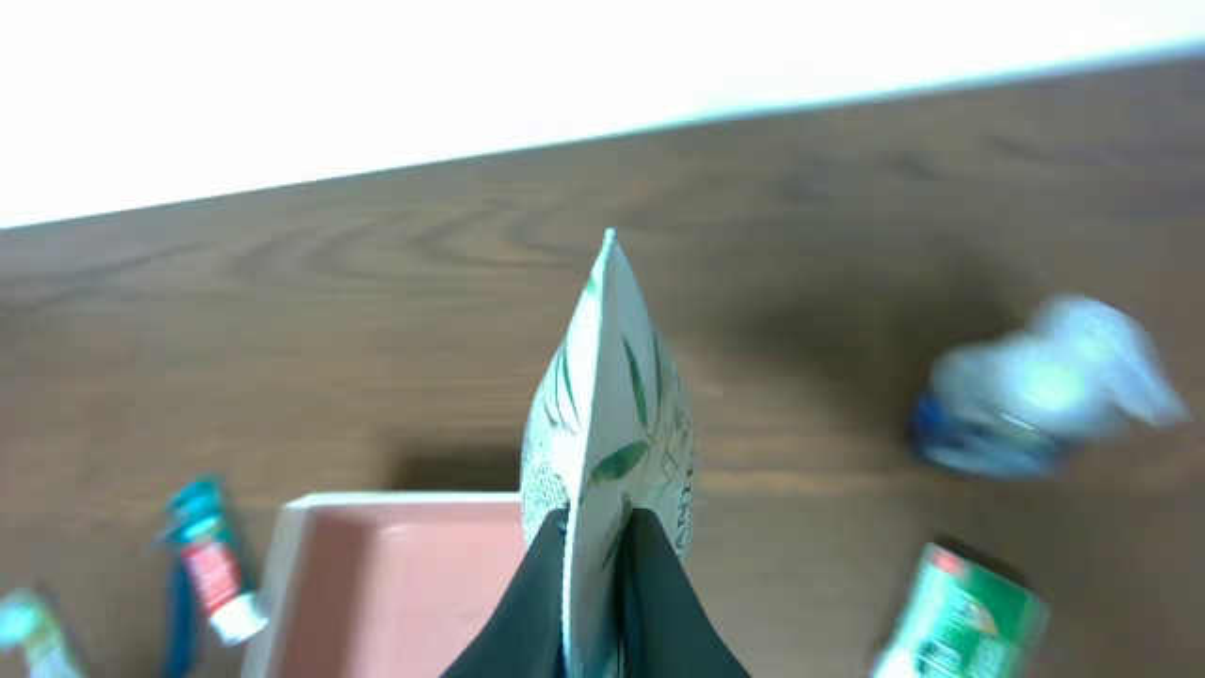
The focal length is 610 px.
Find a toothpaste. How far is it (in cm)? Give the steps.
Pixel: (202, 533)
Edges: (189, 572), (241, 553)
Apparent span = √((241 - 189)² + (572 - 553)²) = 55 px
Real span ≈ 4.0 cm
Distance = focal length × real span / apparent span = 610 × 4.0 / 55 = 44.4 cm
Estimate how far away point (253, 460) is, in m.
0.51
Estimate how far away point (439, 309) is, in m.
0.53
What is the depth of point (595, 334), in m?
0.08
